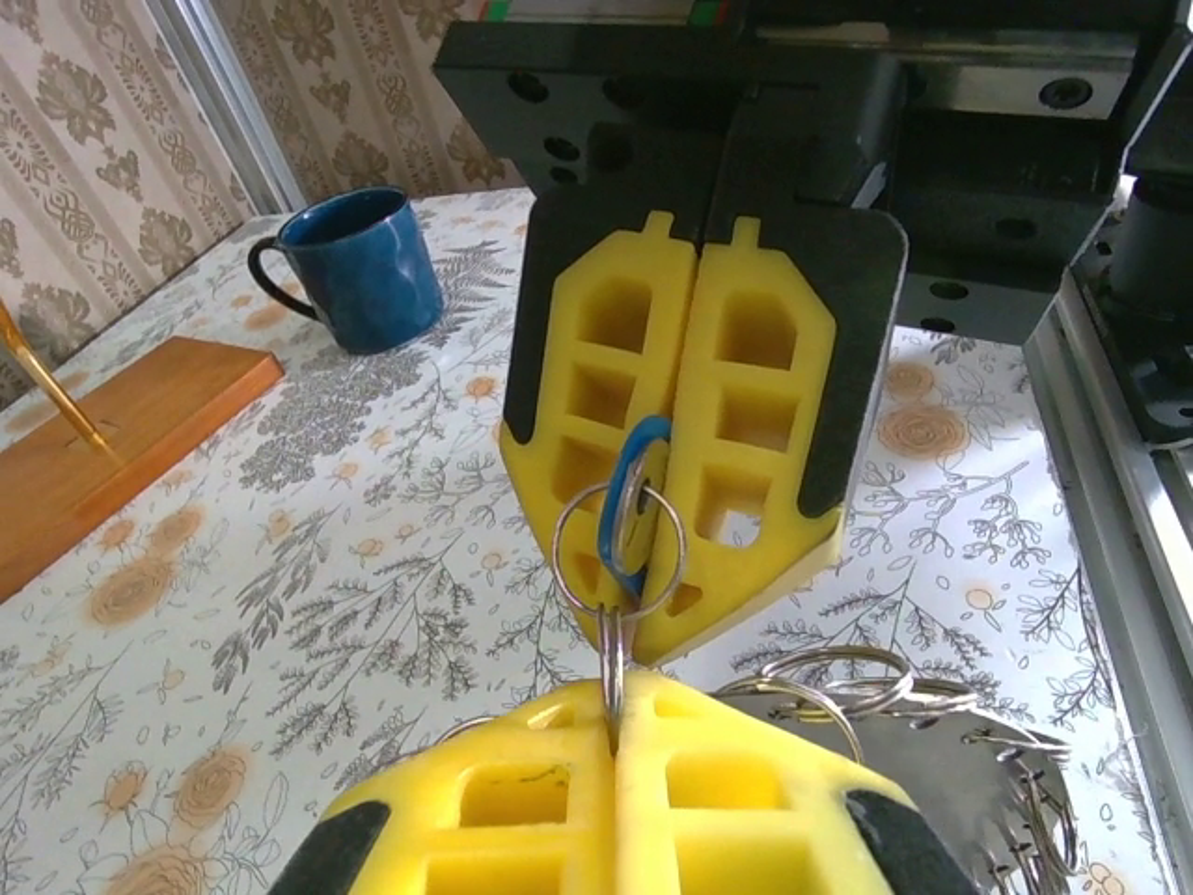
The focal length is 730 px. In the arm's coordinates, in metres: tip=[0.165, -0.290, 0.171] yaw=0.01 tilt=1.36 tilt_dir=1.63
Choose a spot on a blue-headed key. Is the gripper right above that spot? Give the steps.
Blue-headed key: pixel (629, 506)
Where the gripper would land: below the picture
Error right in the picture ≈ 0.005 m
Error up in the picture ≈ 0.023 m
Picture right, in the arm's axes = (cos(yaw), sin(yaw)) = (cos(0.01), sin(0.01)) = (1.000, 0.010)
Picture up, in the arm's axes = (-sin(yaw), cos(yaw)) = (-0.010, 1.000)
Move = error right × picture right + error up × picture up = 0.005 × (1.000, 0.010) + 0.023 × (-0.010, 1.000) = (0.005, 0.023) m
Goal = tip + move = (0.165, -0.290) + (0.005, 0.023) = (0.170, -0.267) m
Distance to move = √(0.005² + 0.023²) = 0.024 m
Lined up (within 0.02 m)? 0.024 ≥ 0.02, so no
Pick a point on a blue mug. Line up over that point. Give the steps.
Blue mug: pixel (356, 261)
Where the gripper would land: below the picture
Error right in the picture ≈ -0.174 m
Error up in the picture ≈ 0.373 m
Picture right, in the arm's axes = (cos(yaw), sin(yaw)) = (cos(0.01), sin(0.01)) = (1.000, 0.010)
Picture up, in the arm's axes = (-sin(yaw), cos(yaw)) = (-0.010, 1.000)
Move = error right × picture right + error up × picture up = -0.174 × (1.000, 0.010) + 0.373 × (-0.010, 1.000) = (-0.178, 0.371) m
Goal = tip + move = (0.165, -0.290) + (-0.178, 0.371) = (-0.013, 0.081) m
Distance to move = √((-0.178)² + 0.371²) = 0.411 m
Lined up before moving (within 0.02 m)? 0.411 ≥ 0.02, so no
